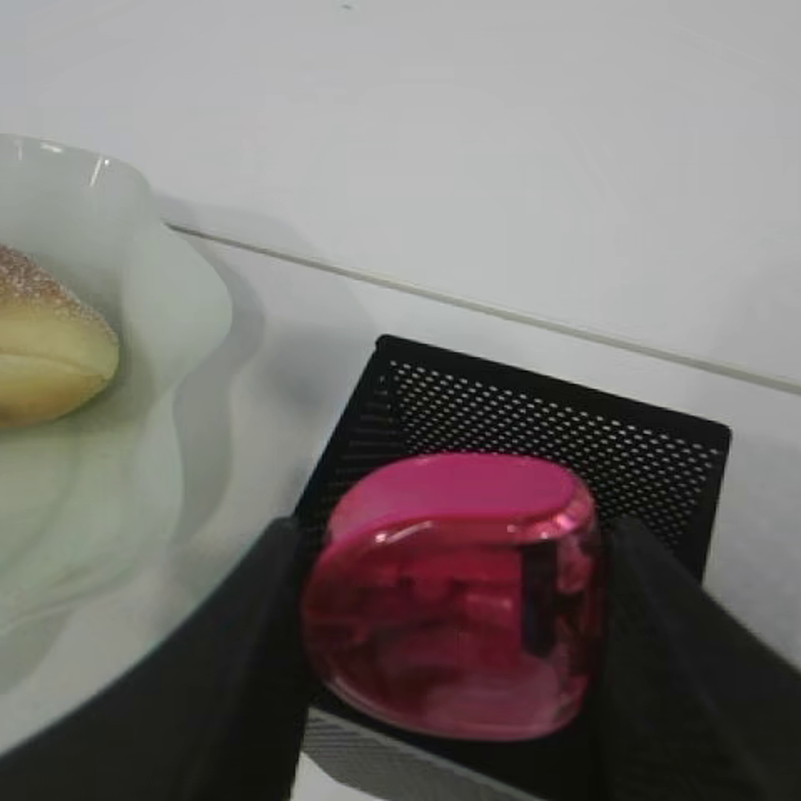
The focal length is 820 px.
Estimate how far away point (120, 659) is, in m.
0.24
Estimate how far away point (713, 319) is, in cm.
29.8
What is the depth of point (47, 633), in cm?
24.6
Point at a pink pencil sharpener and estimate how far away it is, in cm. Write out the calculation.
Position in the image: (451, 604)
Endpoints: (442, 734), (464, 455)
Size in pixels = √((464 - 442)² + (734 - 455)²) = 280 px
Actual size ≈ 3.8 cm
Depth = focal length · actual size / size in pixels = 820 · 3.8 / 280 = 11.1 cm
